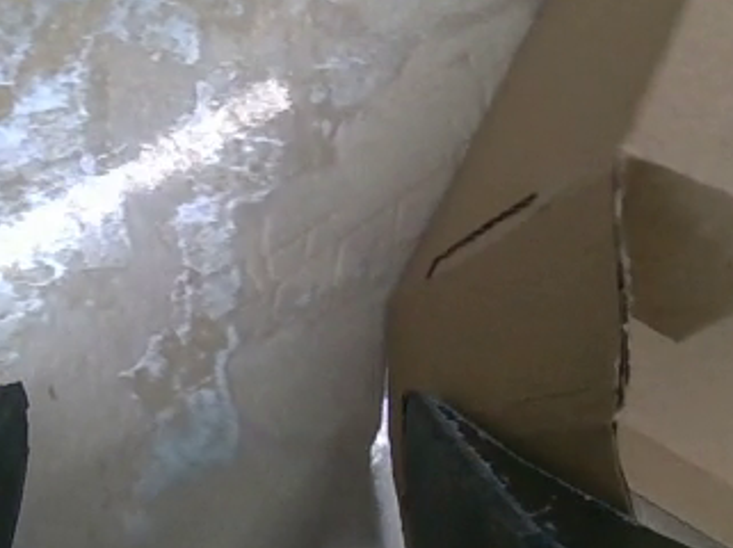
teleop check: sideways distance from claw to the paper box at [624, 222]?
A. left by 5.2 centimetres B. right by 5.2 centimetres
B
